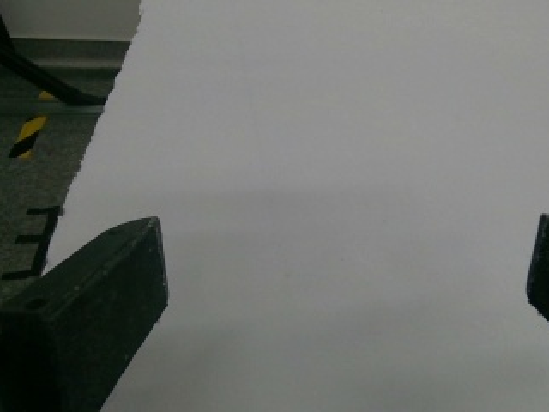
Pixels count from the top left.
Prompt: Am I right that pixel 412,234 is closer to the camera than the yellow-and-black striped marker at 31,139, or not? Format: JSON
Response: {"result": true}

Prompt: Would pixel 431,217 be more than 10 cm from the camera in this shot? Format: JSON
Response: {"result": true}

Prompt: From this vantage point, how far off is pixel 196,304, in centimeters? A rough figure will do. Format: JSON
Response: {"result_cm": 16}

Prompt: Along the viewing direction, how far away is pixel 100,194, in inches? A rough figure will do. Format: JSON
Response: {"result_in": 8}

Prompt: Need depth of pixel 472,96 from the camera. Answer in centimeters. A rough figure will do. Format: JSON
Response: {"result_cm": 27}

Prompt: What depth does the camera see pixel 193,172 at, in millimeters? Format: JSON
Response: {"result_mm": 209}

